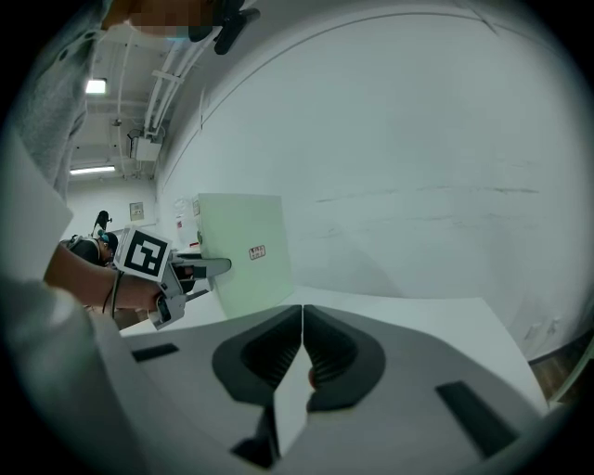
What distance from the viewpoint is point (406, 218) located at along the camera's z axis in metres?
0.434

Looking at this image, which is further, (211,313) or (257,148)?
(257,148)

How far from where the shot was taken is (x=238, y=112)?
786 millimetres

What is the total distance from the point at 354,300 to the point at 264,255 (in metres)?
0.291

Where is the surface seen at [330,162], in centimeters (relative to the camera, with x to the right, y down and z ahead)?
(13.2, -30.6, 54.3)

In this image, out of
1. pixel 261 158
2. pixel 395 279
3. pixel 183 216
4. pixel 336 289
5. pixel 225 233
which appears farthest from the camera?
pixel 183 216

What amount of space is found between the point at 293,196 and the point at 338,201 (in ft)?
0.729

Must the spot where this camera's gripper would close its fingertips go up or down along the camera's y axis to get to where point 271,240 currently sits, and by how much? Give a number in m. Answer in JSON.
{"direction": "up", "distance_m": 0.039}

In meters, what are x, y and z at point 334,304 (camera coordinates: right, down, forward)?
(0.102, 0.201, 0.375)

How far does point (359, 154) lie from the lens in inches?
18.80

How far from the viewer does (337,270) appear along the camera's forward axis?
0.612m

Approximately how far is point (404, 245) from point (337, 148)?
0.465 m

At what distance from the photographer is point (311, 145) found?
22.45 inches

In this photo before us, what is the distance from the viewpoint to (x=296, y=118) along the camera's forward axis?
1.895ft

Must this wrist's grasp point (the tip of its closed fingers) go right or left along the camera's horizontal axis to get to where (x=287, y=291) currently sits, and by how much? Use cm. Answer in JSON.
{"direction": "left", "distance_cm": 3.2}

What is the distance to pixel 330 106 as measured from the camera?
1.589ft

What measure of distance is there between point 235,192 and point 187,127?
178.1cm

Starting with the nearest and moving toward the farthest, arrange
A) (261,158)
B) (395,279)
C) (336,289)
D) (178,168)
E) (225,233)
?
(225,233) < (395,279) < (336,289) < (261,158) < (178,168)

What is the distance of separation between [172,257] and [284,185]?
23.51 inches

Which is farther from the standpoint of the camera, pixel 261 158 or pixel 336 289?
pixel 261 158

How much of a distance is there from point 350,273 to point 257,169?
750 mm

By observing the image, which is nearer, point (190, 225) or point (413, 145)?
point (413, 145)

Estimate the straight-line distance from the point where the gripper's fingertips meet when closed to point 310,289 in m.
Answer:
0.394

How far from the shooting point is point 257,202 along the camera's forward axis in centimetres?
33.4

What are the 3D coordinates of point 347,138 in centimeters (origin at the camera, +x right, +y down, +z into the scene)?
(19.5, -39.4, 48.6)

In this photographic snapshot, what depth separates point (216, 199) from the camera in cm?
25.5

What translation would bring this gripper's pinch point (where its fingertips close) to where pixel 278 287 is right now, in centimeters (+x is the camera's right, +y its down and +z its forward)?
(-5.4, 10.1, 29.4)
